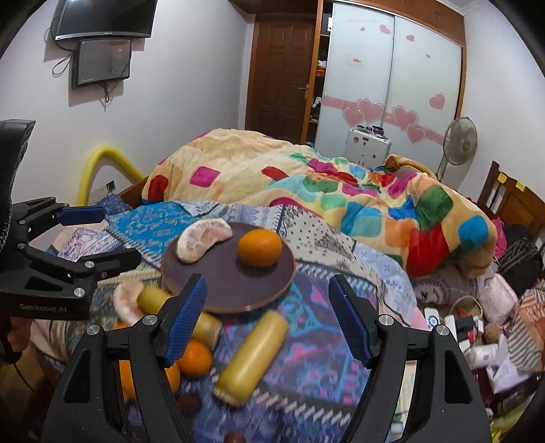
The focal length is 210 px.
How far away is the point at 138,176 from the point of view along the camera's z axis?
1.307 m

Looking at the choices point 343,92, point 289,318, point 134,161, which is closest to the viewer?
point 289,318

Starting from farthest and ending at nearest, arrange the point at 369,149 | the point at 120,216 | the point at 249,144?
the point at 369,149 → the point at 249,144 → the point at 120,216

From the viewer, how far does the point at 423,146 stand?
149.9 cm

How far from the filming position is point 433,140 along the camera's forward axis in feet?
4.684

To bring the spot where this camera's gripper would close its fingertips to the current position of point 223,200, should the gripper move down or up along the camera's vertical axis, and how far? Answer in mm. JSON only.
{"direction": "up", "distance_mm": 108}

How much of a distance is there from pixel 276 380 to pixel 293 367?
2.5cm

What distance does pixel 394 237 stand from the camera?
19.32 inches

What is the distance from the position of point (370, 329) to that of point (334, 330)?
7.70 inches

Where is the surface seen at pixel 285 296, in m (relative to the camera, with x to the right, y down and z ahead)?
(0.026, 0.095, 0.275)

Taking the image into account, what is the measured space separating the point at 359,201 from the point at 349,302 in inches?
22.86

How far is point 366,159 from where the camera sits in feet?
4.903

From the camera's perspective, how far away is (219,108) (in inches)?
82.11

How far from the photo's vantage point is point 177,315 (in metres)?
0.073

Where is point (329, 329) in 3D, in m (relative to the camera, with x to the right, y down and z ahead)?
(0.080, 0.129, 0.233)

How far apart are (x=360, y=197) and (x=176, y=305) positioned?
64.3cm

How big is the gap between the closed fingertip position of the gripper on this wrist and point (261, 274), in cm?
17.1

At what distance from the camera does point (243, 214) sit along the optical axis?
525mm

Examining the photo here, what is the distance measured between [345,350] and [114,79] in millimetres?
1521

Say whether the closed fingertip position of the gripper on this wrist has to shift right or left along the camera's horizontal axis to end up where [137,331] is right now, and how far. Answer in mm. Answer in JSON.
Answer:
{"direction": "left", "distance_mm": 49}

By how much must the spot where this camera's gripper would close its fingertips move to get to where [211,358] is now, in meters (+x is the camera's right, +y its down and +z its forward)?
(-0.056, 0.095, 0.045)

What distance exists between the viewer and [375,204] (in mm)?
607

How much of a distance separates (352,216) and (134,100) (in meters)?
1.494

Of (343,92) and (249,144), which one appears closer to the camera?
(249,144)

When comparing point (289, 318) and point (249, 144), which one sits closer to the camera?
point (289, 318)

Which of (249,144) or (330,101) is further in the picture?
(330,101)

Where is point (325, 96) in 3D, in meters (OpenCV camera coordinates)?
(0.564, -1.223, 1.671)
